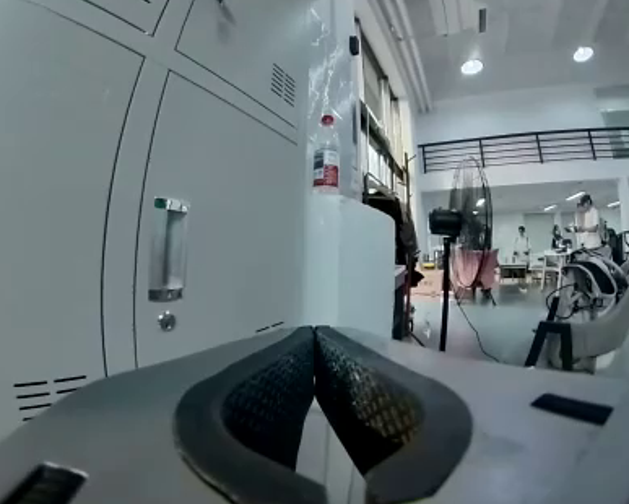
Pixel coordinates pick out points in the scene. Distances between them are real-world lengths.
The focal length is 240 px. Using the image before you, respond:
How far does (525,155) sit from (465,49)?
2.844m

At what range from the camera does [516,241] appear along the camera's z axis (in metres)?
4.584

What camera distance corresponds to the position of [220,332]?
12.03 inches

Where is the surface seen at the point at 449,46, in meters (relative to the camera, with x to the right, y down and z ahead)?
(2.864, -4.106, 3.616)

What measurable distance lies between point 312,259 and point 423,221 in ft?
18.772

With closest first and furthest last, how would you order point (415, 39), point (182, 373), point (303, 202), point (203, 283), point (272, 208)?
1. point (182, 373)
2. point (203, 283)
3. point (272, 208)
4. point (303, 202)
5. point (415, 39)

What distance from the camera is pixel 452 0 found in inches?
101.16

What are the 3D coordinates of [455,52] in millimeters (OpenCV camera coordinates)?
(3083, -4084, 3750)

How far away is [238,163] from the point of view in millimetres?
312

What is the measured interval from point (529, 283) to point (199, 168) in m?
6.095

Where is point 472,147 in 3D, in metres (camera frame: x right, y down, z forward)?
(3.922, -2.449, 5.101)

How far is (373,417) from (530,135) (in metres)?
7.179

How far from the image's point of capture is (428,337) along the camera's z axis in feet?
7.531

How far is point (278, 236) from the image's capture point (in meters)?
0.401

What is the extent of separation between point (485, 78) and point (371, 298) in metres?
6.679

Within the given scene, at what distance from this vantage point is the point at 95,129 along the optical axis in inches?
6.15

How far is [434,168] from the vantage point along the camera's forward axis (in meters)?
5.676

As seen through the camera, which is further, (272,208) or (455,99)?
(455,99)

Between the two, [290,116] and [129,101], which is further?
[290,116]

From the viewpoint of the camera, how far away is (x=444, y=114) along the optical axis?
529.0cm

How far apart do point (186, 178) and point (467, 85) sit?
23.197 ft

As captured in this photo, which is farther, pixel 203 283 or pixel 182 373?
pixel 203 283

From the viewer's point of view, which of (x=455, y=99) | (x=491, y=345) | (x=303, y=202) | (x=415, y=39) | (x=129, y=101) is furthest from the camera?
(x=455, y=99)
